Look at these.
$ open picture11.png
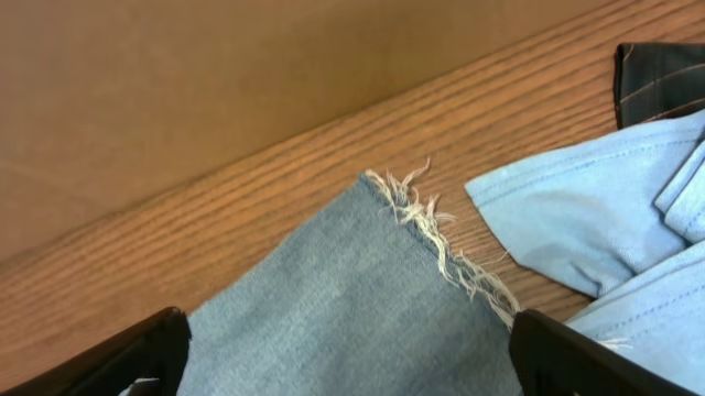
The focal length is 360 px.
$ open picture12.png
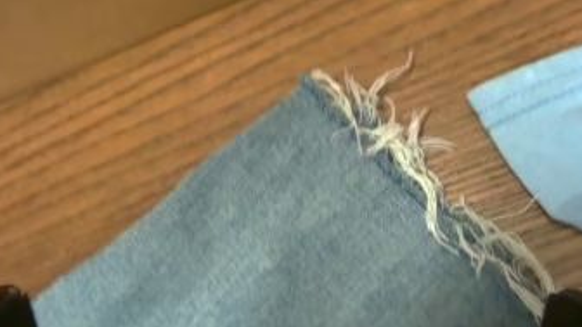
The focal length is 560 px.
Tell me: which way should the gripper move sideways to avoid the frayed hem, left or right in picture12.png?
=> Left
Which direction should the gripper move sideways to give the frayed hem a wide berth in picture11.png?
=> Left
